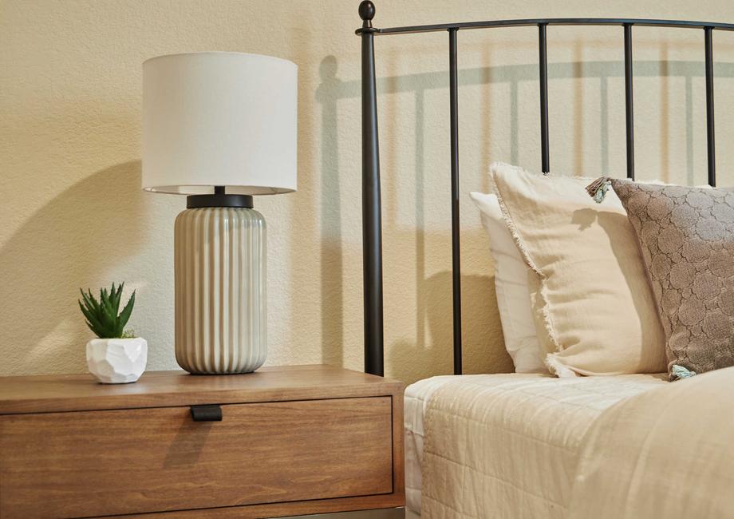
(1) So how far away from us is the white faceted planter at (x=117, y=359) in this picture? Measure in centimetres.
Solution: I'd say 205.0 centimetres.
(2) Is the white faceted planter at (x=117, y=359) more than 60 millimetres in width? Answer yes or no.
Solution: yes
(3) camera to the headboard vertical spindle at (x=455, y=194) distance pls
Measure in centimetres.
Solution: Roughly 253.2 centimetres from the viewpoint.
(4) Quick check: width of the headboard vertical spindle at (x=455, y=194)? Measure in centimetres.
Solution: I'd put it at 1.4 centimetres.
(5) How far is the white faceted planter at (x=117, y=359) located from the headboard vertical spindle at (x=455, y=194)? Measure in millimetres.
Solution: Estimated: 812 millimetres.
